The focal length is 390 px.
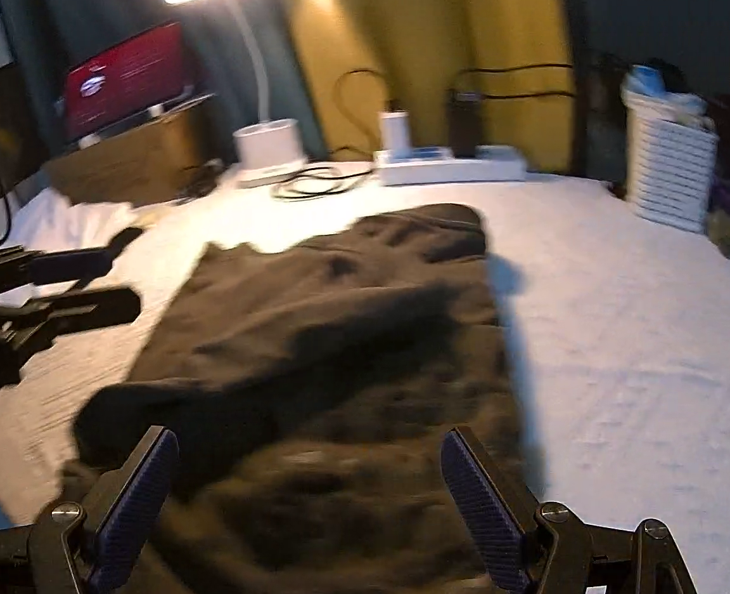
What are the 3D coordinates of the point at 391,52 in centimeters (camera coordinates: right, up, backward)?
(4.5, 31.1, -42.9)

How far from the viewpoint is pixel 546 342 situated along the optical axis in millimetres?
239

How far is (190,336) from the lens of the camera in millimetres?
278

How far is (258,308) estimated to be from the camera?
27.4 centimetres

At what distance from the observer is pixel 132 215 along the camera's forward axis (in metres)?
0.457

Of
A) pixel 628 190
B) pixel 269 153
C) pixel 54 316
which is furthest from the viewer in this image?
pixel 269 153

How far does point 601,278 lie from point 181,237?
449 millimetres

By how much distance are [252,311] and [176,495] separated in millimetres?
147

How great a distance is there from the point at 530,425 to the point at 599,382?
0.194 feet

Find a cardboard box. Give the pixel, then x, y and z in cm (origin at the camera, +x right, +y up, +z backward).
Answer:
[122,167], at (-36.5, 21.1, -49.6)

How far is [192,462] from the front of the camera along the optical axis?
6.39 inches

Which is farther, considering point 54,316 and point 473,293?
point 473,293

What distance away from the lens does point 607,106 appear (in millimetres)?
364

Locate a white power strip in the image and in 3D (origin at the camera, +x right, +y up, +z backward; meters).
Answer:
(446,167), at (0.102, 0.158, -0.453)

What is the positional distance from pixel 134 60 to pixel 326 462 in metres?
0.653

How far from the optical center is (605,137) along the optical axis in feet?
1.300

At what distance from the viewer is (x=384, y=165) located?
46.4 centimetres

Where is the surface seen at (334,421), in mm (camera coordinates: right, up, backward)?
(-14, -61, -186)

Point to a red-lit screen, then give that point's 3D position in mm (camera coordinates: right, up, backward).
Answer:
(122,79), at (-371, 366, -470)

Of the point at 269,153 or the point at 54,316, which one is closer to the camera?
the point at 54,316
